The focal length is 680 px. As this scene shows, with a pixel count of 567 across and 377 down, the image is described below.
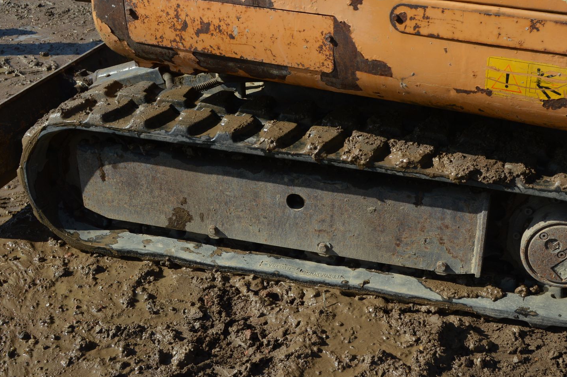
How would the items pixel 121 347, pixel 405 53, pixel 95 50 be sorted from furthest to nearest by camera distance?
pixel 95 50 → pixel 121 347 → pixel 405 53

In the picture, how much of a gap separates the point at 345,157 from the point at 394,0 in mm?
715

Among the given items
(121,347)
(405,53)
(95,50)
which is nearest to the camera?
(405,53)

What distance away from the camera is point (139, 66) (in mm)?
3346

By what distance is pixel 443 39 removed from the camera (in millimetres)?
2499

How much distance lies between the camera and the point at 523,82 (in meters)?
2.46

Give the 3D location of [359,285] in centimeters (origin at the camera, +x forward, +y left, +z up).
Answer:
(328, -37, -47)

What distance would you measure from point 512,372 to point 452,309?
1.35 feet

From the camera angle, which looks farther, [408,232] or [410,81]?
[408,232]

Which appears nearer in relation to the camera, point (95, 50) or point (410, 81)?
point (410, 81)

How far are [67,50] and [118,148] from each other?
11.3 ft

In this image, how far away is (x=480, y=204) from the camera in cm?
299

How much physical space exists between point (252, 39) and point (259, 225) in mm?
1011

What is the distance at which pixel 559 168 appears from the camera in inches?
108

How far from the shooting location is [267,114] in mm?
3204

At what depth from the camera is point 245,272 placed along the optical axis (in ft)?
11.4

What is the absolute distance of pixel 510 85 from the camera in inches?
97.7

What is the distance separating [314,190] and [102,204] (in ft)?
3.88

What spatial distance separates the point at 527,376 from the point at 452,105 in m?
1.23

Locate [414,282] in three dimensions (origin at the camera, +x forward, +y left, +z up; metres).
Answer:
(3.28, -0.64, -0.45)

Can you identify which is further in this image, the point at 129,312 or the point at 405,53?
the point at 129,312

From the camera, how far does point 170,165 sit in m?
3.43

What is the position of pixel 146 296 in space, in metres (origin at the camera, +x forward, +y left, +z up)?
(3.46, 0.68, -0.54)
